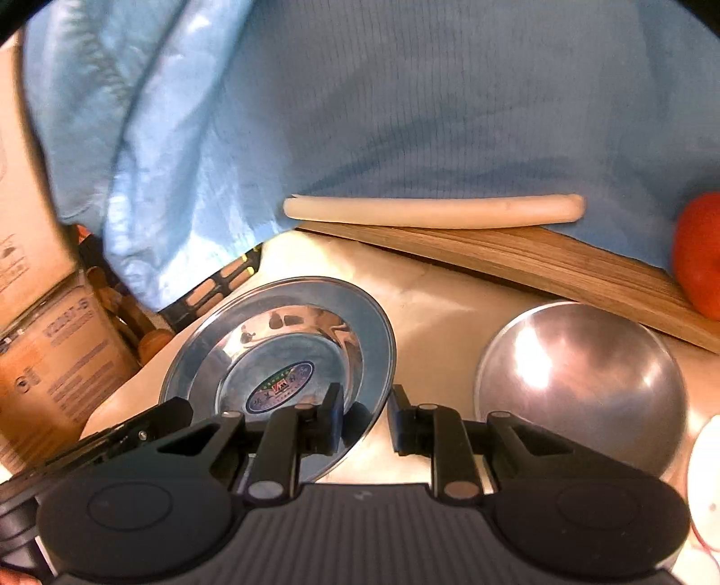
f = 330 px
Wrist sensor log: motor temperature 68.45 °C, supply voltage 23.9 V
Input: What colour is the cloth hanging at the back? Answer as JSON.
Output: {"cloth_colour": "blue"}
Input: I want to know how far the surface at (x=138, y=235) is from the camera.
Output: 0.215 meters
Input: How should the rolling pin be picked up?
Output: Grip it across its middle and lift it gently so it doesn't roll away.
Input: Looking at this photo, would you say the surface at (x=565, y=144) is nearer to the camera than the surface at (x=410, y=331)?
Output: yes
Input: I'd like the distance from the camera to the steel plate @ (x=279, y=355).
Output: 0.201 meters
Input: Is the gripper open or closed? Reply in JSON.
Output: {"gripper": "open"}
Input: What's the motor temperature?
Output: 68.45 °C
